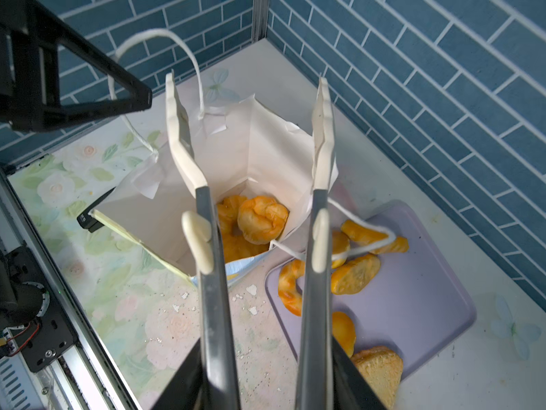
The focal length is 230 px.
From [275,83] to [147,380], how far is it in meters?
0.698

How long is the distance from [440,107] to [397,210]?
0.206m

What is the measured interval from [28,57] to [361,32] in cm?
56.9

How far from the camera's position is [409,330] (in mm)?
465

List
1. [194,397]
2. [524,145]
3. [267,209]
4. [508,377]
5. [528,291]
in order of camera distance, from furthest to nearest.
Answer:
[528,291] > [508,377] > [524,145] > [267,209] > [194,397]

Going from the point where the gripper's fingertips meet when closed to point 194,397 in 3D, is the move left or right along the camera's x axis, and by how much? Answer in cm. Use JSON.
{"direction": "left", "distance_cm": 1.8}

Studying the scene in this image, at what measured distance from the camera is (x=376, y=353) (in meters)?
0.402

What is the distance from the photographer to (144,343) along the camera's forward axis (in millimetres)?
387

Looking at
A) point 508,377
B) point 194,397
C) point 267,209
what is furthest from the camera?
point 508,377

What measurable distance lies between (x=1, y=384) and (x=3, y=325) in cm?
13.4

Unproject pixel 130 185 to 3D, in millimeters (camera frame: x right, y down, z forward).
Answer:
(-150, -19, 235)

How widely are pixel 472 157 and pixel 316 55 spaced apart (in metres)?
0.417

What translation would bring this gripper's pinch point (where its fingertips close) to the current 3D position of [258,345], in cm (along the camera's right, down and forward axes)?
(-2.1, 18.6, 32.1)

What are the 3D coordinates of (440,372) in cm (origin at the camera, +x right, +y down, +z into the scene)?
(32.3, 30.4, 44.9)

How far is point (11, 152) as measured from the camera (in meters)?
0.476

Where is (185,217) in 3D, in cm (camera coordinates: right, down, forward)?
(-3.1, 0.4, 7.9)

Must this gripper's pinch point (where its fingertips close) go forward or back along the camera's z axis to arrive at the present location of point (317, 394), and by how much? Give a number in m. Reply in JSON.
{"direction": "back", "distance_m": 0.031}

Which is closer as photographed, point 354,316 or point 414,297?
point 354,316

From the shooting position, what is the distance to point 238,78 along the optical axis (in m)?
0.648

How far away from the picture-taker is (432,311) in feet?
1.599

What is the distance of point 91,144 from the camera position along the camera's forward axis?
1.635 feet

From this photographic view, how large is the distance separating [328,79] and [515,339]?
692mm

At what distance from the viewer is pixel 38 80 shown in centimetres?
11.8

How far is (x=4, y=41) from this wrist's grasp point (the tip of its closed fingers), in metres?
0.171

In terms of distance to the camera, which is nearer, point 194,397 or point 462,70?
point 194,397

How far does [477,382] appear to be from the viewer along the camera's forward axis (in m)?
0.453

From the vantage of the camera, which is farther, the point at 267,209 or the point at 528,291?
the point at 528,291
